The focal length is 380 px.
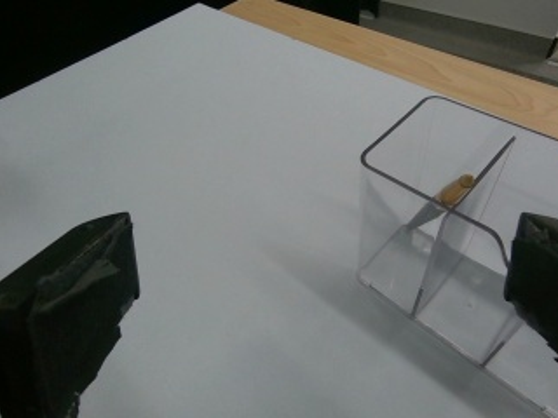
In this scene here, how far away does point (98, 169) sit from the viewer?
0.341 meters

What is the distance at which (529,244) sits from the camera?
8.0cm

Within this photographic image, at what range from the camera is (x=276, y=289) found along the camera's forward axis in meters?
0.242

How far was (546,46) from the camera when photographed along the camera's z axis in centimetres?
135.2

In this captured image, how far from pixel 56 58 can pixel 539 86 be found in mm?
890

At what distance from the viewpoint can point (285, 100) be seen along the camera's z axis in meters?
0.370

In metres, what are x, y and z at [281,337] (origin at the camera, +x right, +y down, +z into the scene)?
(0.002, 0.075, 0.222)

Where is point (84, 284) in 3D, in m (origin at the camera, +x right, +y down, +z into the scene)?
(-0.035, 0.014, 0.068)

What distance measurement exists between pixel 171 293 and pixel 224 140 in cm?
15.2

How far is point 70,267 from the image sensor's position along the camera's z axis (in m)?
0.066

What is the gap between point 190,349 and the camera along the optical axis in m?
0.225

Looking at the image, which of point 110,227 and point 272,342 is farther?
point 272,342

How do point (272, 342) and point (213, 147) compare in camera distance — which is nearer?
point (272, 342)

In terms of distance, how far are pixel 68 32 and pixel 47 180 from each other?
649 mm

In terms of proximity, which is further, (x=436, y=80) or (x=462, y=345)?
(x=436, y=80)

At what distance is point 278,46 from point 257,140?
164 millimetres

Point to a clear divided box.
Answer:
(447,262)

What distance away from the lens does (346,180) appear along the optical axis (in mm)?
293
